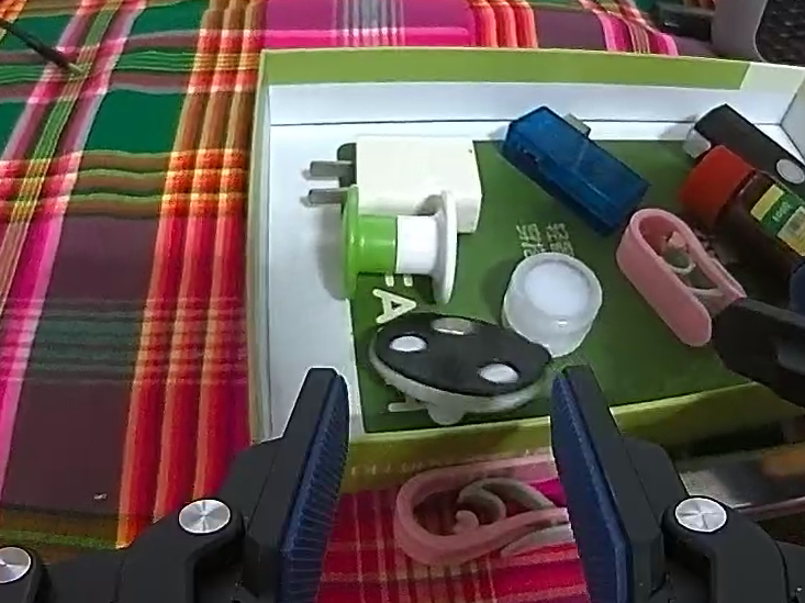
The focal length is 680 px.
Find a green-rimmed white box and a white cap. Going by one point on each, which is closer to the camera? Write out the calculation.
Green-rimmed white box: pixel (321, 102), depth ≈ 24.6 cm
White cap: pixel (552, 300), depth ≈ 18.7 cm
Comparison: 18.7 < 24.6
Closer to the camera: white cap
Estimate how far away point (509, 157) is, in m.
0.251
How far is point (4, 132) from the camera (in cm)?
23.4
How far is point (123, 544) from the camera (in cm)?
14.1
